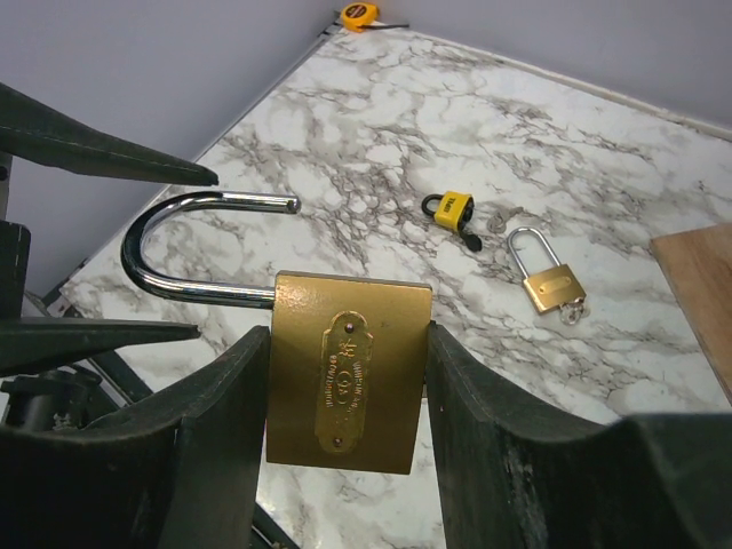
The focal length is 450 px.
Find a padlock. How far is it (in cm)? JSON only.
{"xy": [553, 288], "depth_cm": 51.2}
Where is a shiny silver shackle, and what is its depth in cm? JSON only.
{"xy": [166, 286], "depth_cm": 15.1}
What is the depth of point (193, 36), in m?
0.684
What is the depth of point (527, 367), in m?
0.491
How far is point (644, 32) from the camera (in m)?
0.571
